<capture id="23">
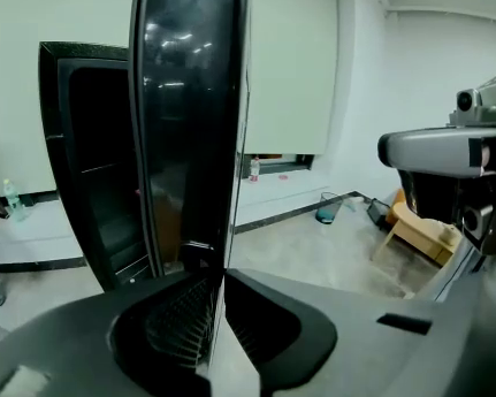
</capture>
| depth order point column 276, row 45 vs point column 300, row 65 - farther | Point column 300, row 65. |
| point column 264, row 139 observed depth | 133 cm. |
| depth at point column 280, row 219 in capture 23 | 168 cm. |
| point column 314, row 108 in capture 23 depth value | 146 cm. |
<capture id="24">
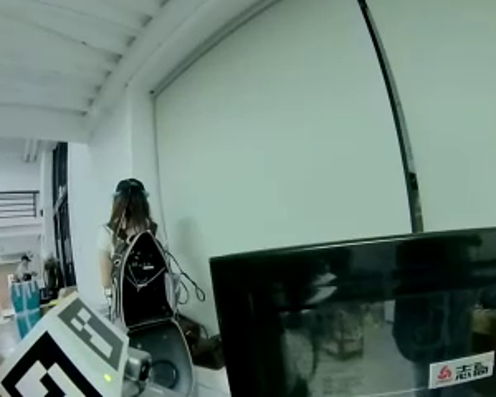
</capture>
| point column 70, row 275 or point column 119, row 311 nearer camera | Point column 119, row 311. |
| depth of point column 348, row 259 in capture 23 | 137 cm. |
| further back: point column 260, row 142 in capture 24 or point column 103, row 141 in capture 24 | Point column 103, row 141 in capture 24. |
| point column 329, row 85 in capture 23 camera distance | 143 cm. |
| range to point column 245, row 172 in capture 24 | 143 cm. |
